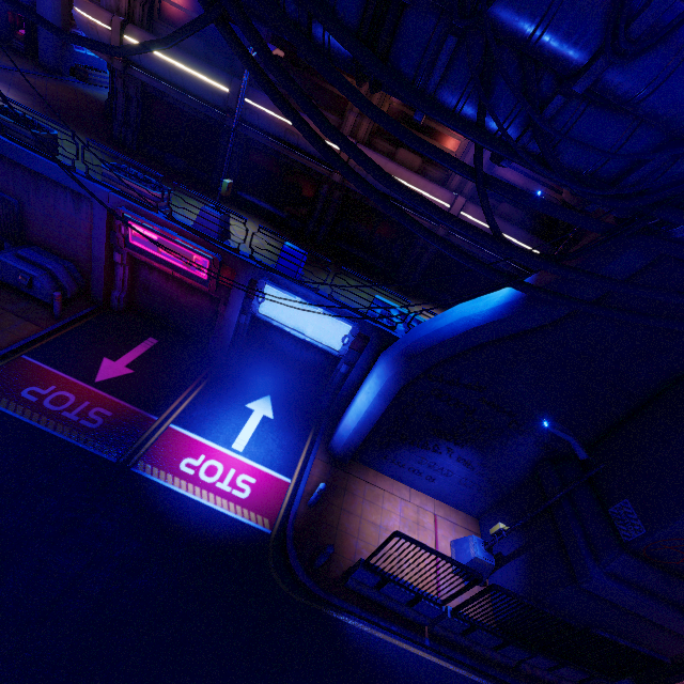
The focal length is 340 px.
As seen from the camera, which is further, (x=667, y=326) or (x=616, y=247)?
(x=616, y=247)

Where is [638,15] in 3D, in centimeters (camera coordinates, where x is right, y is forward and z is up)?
(262, 302, 289)

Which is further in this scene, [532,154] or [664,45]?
[532,154]

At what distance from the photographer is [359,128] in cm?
1410

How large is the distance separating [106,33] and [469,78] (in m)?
16.7

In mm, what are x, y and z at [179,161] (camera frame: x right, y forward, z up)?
(-7804, 16375, 8622)

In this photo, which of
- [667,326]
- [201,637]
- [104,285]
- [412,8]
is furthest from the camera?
[104,285]

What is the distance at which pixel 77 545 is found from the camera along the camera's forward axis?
7879mm

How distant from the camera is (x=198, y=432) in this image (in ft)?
37.2

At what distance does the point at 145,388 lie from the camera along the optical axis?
11820mm

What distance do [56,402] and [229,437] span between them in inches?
201

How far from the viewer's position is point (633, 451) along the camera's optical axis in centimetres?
921

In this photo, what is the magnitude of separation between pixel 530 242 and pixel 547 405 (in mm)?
7603

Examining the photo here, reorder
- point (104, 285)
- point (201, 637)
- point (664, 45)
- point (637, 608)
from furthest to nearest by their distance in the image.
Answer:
1. point (104, 285)
2. point (637, 608)
3. point (201, 637)
4. point (664, 45)

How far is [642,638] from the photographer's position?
915 centimetres

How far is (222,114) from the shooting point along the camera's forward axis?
47.8 ft

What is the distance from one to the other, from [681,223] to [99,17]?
2011cm

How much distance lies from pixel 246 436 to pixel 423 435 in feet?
20.2

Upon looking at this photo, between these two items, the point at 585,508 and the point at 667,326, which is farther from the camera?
the point at 585,508

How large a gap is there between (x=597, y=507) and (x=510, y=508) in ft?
9.95

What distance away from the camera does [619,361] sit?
9094 mm

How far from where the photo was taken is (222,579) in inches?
335

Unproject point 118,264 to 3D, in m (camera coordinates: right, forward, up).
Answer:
(-8.59, 13.12, 2.97)
